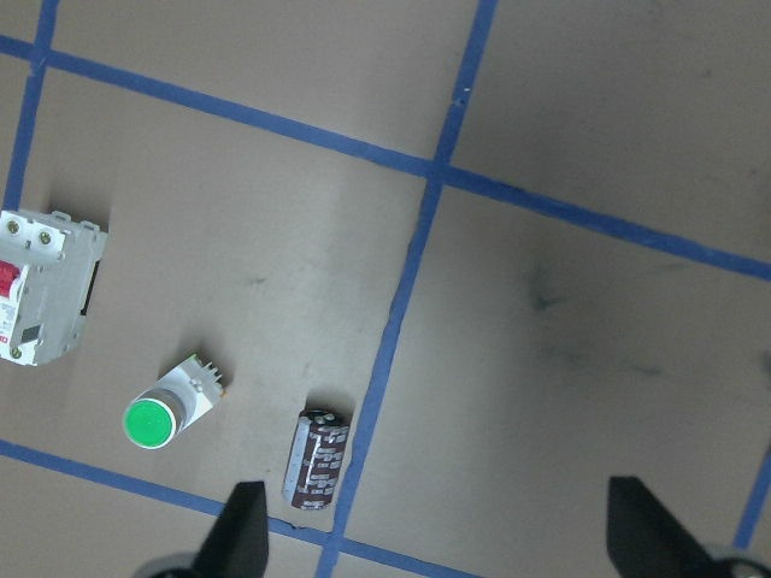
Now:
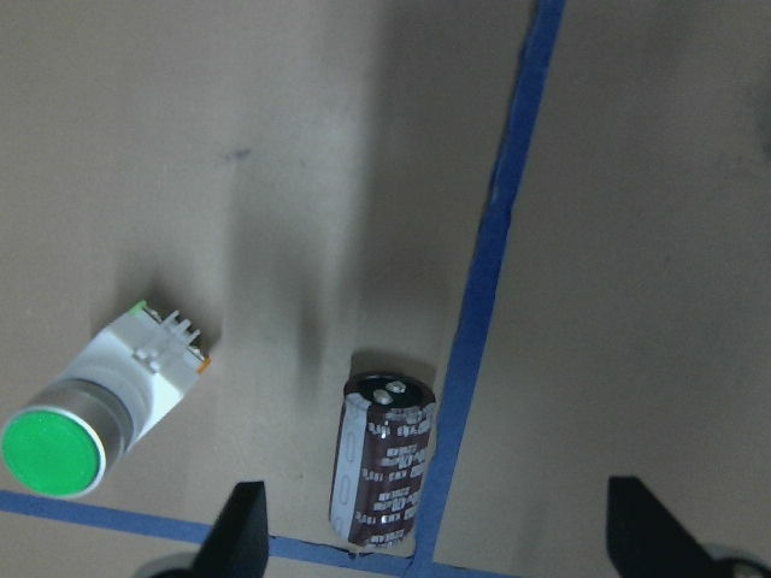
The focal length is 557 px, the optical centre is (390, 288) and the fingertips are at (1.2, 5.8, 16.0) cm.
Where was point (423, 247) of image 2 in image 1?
[351, 339]
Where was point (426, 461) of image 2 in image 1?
[341, 463]
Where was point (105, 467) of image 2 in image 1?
[173, 433]
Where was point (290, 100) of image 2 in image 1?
[288, 256]
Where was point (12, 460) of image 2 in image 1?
[129, 424]
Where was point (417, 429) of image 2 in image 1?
[336, 439]
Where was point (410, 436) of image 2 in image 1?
[332, 443]
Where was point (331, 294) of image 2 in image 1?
[298, 362]
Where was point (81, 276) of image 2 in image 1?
[159, 337]
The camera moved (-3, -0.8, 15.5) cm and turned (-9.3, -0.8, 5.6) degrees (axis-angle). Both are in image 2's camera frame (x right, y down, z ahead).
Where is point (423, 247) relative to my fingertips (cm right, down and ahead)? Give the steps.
Match in image 1: (351, 339)
Lens distortion: small
With the camera's turn undone = (351, 339) rotated by (9.3, 0.8, -5.6) degrees = (360, 252)
Parallax in x = 360 - 423 = -63 px
Pixels from centre = 360 - 390 = -30 px
Depth = (focal length * move right - pixels from centre * move ahead) / parallax = (557 * (-3) - (-30) * 15.5) / (-63) = (-1671 - (-465)) / (-63) = -1206 / (-63) = 19.1 cm
Right of the camera = (x - centre x) * depth / focal length = (423 - 390) * 19.1 / 557 = 1.1 cm
Down from the camera = (y - centre y) * depth / focal length = (247 - 288) * 19.1 / 557 = -1.4 cm
Offset = (right, down, depth) - fingertips = (1.1, -1.4, 19.1) - (1.2, 5.8, 16.0) = (-0.1, -7.2, 3.1) cm
Between the fingers? no
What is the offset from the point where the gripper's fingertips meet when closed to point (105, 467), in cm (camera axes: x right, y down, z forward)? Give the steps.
Match in image 1: (173, 433)
Lens distortion: small
With the camera's turn undone = (173, 433) rotated by (9.3, 0.8, -5.6) degrees = (199, 358)
Parallax in y = 358 - 467 = -109 px
Pixels from centre = 358 - 288 = 70 px
Depth = (focal length * move down - pixels from centre * move ahead) / parallax = (557 * (-0.8) - 70 * 15.5) / (-109) = (-445.6 - 1085) / (-109) = -1530.6 / (-109) = 14.0 cm
Right of the camera = (x - centre x) * depth / focal length = (105 - 390) * 14.0 / 557 = -7.2 cm
Down from the camera = (y - centre y) * depth / focal length = (467 - 288) * 14.0 / 557 = 4.5 cm
Offset = (right, down, depth) - fingertips = (-7.2, 4.5, 14.0) - (1.2, 5.8, 16.0) = (-8.4, -1.3, -2.0) cm
Between the fingers? no
